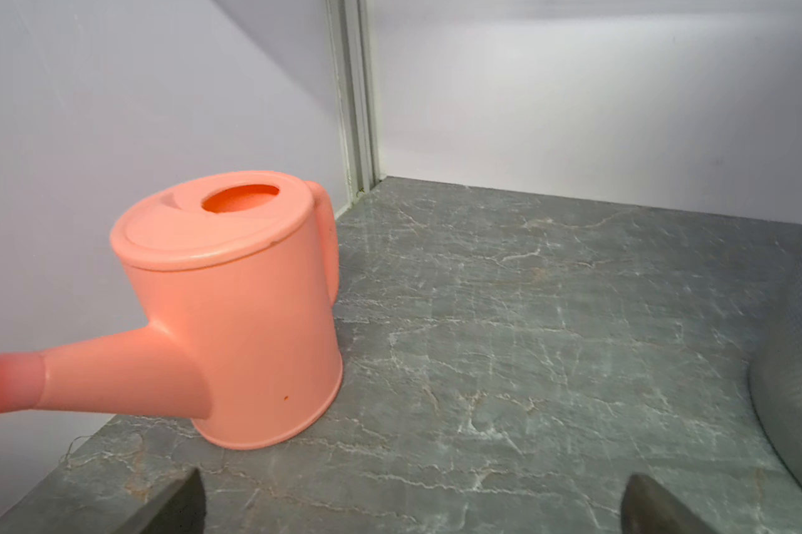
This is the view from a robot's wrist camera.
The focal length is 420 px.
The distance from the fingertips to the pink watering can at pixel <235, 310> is 12.5 centimetres.
